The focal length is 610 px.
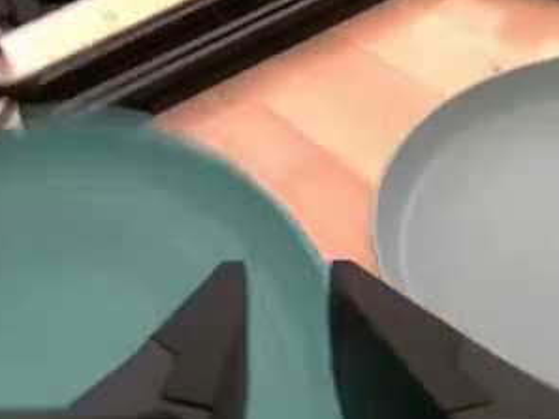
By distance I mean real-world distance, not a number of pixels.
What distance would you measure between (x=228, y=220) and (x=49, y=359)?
8.0 cm

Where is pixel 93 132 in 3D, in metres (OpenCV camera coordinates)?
(-0.083, -0.034, 0.267)

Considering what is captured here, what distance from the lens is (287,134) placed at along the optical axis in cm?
28.2

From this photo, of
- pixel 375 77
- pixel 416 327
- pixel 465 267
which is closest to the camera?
pixel 416 327

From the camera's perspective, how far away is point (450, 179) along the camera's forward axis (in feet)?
0.801

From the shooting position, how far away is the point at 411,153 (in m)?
0.248

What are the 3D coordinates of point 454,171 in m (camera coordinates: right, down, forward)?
(0.068, -0.015, 0.246)

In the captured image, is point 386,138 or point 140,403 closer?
point 140,403

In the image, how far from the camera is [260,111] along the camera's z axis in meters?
0.299

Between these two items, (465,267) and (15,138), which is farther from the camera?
(15,138)

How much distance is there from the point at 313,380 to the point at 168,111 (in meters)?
0.181

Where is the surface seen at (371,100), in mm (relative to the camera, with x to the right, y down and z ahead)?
(42, -51, 289)

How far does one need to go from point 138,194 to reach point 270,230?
6.5cm

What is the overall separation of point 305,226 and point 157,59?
0.131m

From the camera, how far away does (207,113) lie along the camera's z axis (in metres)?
0.307

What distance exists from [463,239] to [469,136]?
0.057 meters

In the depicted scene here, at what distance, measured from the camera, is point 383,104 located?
28.5 cm

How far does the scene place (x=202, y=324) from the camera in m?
0.080

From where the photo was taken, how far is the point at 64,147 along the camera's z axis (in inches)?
10.46

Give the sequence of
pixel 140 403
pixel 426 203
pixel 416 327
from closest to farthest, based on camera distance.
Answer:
1. pixel 140 403
2. pixel 416 327
3. pixel 426 203

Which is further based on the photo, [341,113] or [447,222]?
[341,113]

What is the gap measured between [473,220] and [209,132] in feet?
0.425

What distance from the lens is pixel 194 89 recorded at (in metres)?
0.318
